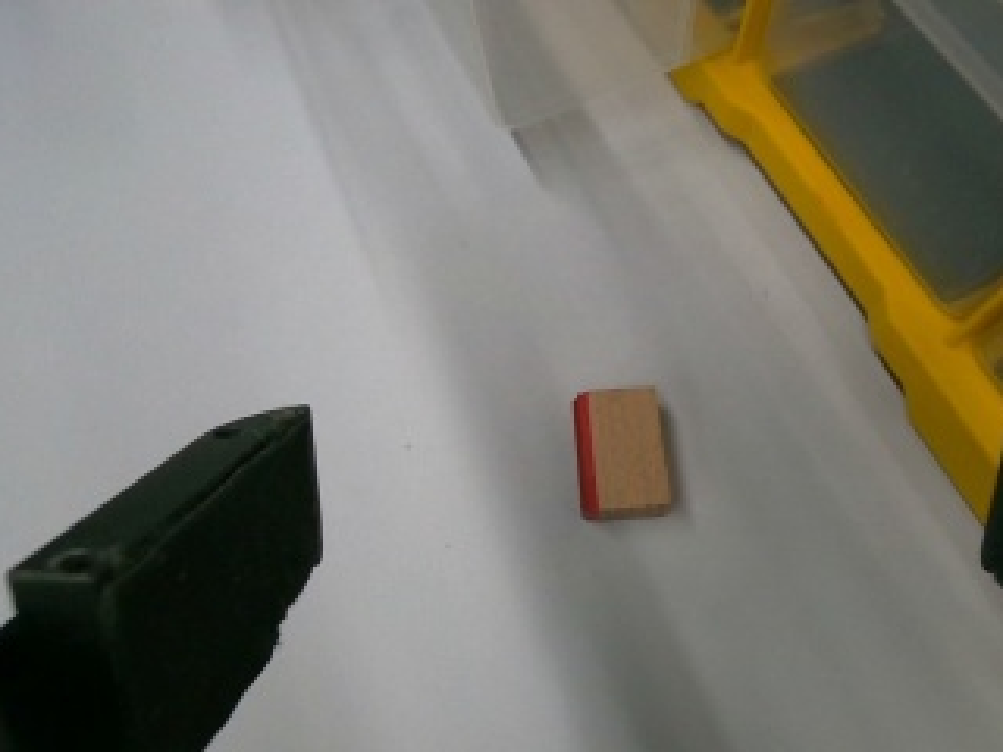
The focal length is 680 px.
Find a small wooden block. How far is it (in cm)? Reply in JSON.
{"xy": [625, 455], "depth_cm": 19.3}
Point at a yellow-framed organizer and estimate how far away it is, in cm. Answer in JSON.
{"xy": [919, 336], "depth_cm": 19.9}
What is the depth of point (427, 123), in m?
0.258
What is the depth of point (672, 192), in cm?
24.7
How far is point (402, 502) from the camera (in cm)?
20.2
